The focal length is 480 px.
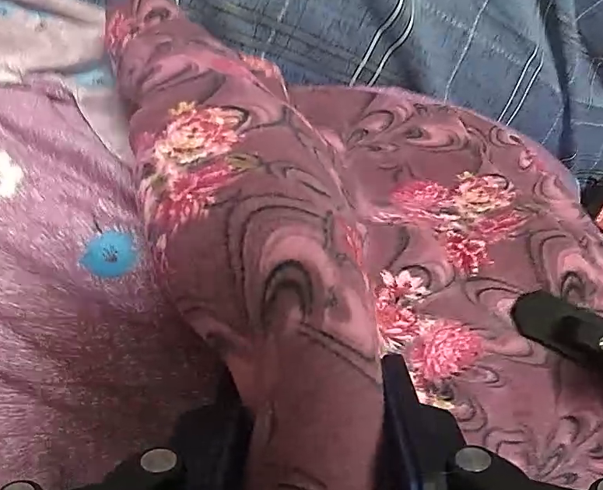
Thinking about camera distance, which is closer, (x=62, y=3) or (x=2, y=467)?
(x=2, y=467)

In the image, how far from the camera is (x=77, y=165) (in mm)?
198

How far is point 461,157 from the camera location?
0.218 meters

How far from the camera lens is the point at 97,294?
0.546 ft

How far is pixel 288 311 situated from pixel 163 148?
0.071m

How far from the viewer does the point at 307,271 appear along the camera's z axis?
111 millimetres

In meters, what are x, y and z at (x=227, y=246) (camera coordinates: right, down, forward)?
(-0.018, 0.000, 0.118)

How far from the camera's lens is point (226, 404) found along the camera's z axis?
0.332 feet

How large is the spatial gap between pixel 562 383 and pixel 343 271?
0.330ft

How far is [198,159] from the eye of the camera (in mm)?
137

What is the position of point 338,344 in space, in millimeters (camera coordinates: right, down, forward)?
(8, 22, 103)

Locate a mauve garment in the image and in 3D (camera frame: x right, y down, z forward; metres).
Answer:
(417, 218), at (0.049, -0.011, 0.198)

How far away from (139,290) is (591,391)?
0.175 metres

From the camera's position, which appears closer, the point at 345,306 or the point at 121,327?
the point at 345,306

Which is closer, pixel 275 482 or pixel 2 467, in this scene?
pixel 275 482

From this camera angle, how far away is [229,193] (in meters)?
0.126

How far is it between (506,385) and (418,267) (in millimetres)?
55

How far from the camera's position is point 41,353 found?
0.142m
